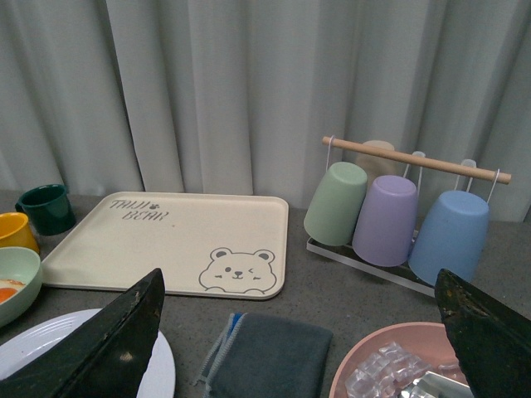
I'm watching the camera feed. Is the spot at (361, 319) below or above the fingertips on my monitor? Below
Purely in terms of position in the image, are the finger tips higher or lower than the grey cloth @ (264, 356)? Higher
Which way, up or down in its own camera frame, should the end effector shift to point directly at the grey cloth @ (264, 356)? Down
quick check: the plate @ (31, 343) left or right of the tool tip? Left
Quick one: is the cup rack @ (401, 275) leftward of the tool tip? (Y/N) N
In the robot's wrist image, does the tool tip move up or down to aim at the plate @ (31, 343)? Down
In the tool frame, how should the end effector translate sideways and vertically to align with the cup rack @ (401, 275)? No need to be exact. Right by 189 millimeters, down by 263 millimeters
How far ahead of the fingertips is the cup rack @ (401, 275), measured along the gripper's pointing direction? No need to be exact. ~288 millimeters
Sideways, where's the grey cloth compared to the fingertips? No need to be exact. Left by 10 millimeters
